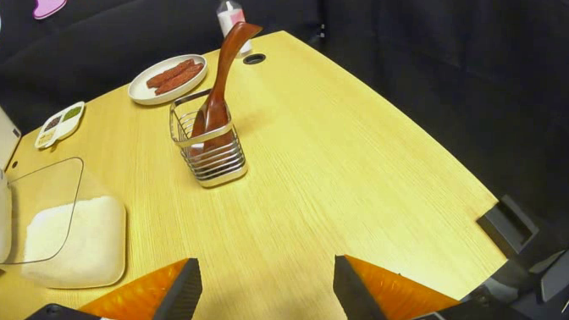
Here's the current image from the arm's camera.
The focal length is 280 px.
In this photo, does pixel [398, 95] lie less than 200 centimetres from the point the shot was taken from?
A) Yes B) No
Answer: A)
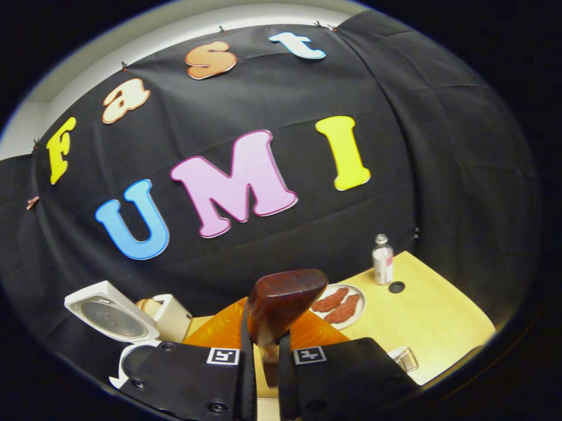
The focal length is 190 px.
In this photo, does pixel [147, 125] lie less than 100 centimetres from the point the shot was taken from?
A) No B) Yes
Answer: B)
